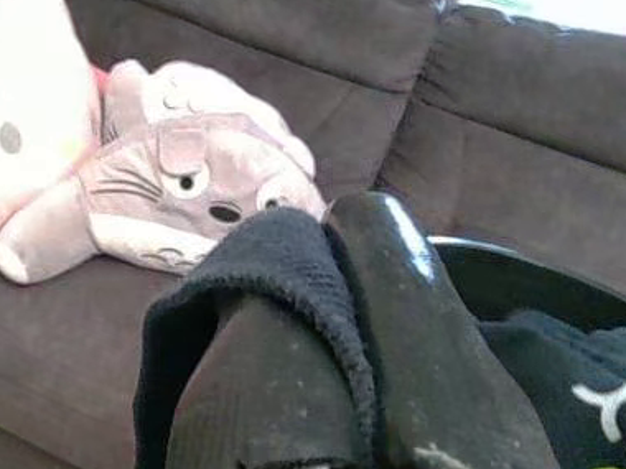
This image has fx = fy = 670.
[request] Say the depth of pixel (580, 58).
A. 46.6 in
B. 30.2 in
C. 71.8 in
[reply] A
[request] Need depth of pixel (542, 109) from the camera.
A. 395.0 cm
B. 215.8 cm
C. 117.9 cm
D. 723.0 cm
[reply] C
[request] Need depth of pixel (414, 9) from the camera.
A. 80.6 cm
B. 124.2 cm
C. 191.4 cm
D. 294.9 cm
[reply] B
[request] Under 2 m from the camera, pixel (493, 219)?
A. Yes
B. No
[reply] A
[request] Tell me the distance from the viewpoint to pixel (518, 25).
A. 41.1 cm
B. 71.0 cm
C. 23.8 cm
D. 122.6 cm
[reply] D
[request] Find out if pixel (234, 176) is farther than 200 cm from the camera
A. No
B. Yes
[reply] A
